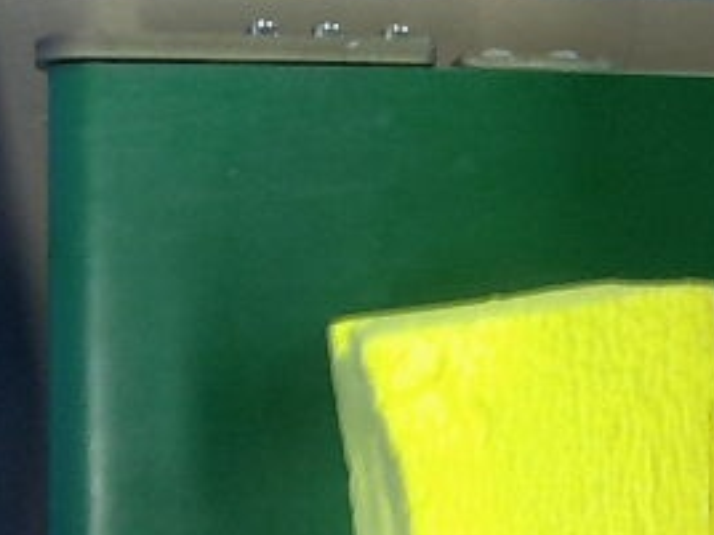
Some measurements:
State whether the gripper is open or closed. No gripper is visible in this photo, so I can't tell whether it is open or closed.
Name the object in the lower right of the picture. A yellow foam-like block
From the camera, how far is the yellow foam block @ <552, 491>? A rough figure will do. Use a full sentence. As far as I can tell, the yellow foam block @ <552, 491> is 195 millimetres from the camera.
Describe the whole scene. A bright yellow block with a rough, textured face rests on a smooth, dark green surface that looks like a conveyor belt. A grey-beige strip with three shiny bolt heads runs along the top edge of the green surface. The area beyond the left edge is dark and blurry.
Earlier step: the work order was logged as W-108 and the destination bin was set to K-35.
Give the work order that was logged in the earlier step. The work order logged was W-108.
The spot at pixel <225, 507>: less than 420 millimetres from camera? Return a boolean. true
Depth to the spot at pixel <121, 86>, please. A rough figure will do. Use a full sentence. Relative to the camera, the spot at pixel <121, 86> sits at a depth of 245 millimetres.
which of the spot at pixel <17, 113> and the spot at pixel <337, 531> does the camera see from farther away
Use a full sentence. From the camera's viewpoint, the farther of the spot at pixel <17, 113> and the spot at pixel <337, 531> is the spot at pixel <17, 113>.
